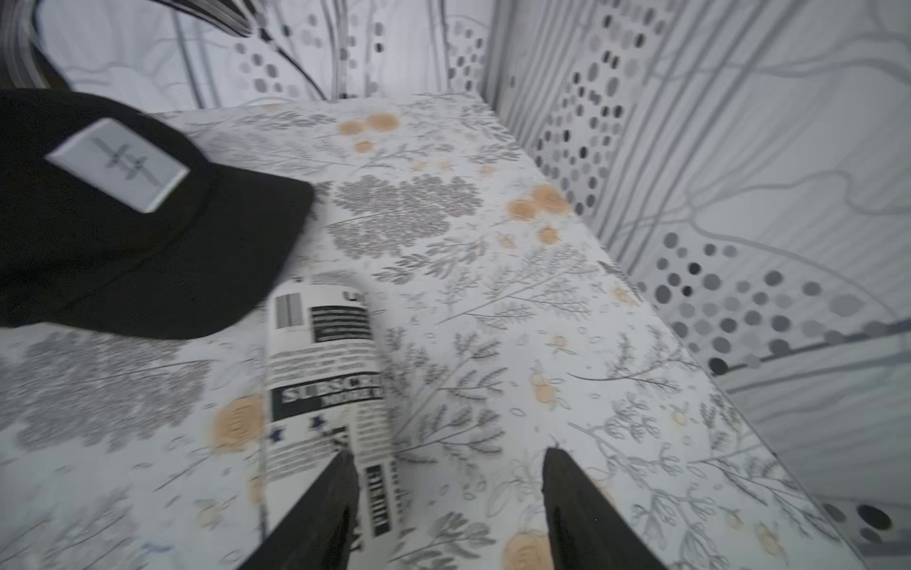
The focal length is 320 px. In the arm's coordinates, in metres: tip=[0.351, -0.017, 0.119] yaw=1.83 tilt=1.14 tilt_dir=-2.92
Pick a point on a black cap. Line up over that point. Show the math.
Black cap: pixel (124, 222)
Spot straight below the gripper: (436, 509)
Error right in the picture ≈ -0.202 m
Error up in the picture ≈ 0.131 m
Picture right, in the arm's axes = (cos(yaw), sin(yaw)) = (cos(1.83), sin(1.83)) = (-0.256, 0.967)
Picture up, in the arm's axes = (-sin(yaw), cos(yaw)) = (-0.967, -0.256)
Move = error right × picture right + error up × picture up = -0.202 × (-0.256, 0.967) + 0.131 × (-0.967, -0.256) = (-0.075, -0.229) m
Target = tip + move = (0.351, -0.017) + (-0.075, -0.229) = (0.276, -0.246) m
Distance to move = √((-0.075)² + (-0.229)²) = 0.241 m
Lined up before the move (within 0.02 m)? 0.241 ≥ 0.02, so no
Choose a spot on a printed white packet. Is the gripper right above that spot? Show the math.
Printed white packet: pixel (325, 375)
Spot straight below the gripper: (436, 509)
Error right in the picture ≈ -0.063 m
Error up in the picture ≈ 0.052 m
Picture right, in the arm's axes = (cos(yaw), sin(yaw)) = (cos(1.83), sin(1.83)) = (-0.256, 0.967)
Picture up, in the arm's axes = (-sin(yaw), cos(yaw)) = (-0.967, -0.256)
Move = error right × picture right + error up × picture up = -0.063 × (-0.256, 0.967) + 0.052 × (-0.967, -0.256) = (-0.034, -0.074) m
Target = tip + move = (0.351, -0.017) + (-0.034, -0.074) = (0.317, -0.091) m
Distance to move = √((-0.034)² + (-0.074)²) = 0.081 m
Lined up (within 0.02 m)? 0.081 ≥ 0.02, so no
